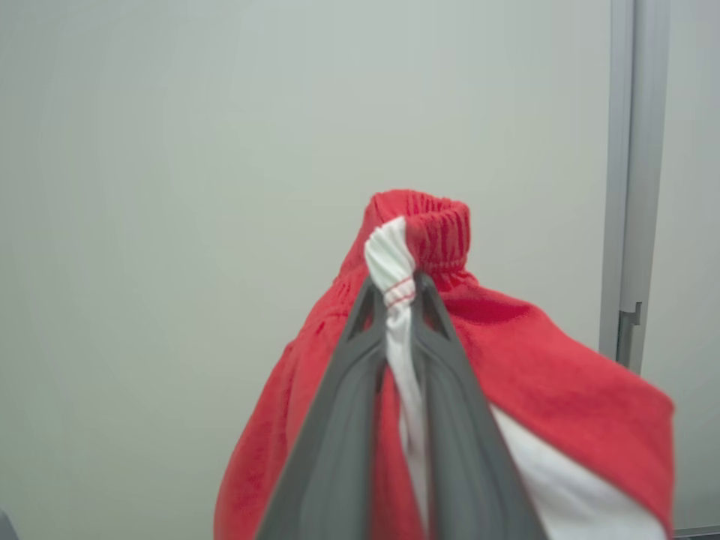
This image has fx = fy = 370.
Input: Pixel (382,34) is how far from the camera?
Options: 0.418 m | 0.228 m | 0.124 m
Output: 0.418 m
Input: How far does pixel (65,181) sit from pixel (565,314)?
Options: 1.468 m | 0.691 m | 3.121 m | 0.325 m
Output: 0.691 m
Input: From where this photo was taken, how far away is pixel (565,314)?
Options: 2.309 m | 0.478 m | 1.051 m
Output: 0.478 m
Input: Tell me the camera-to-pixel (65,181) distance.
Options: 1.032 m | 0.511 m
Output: 0.511 m
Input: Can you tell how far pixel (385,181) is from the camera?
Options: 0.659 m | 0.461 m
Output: 0.461 m
